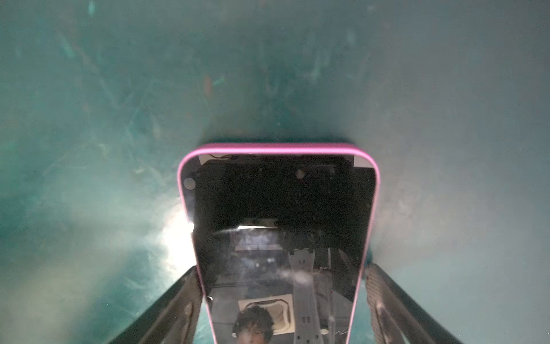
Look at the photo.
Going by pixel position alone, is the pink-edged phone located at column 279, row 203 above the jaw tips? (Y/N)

Y

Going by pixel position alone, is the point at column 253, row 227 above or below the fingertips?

above

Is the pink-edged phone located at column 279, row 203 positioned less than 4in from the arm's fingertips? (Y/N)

Y

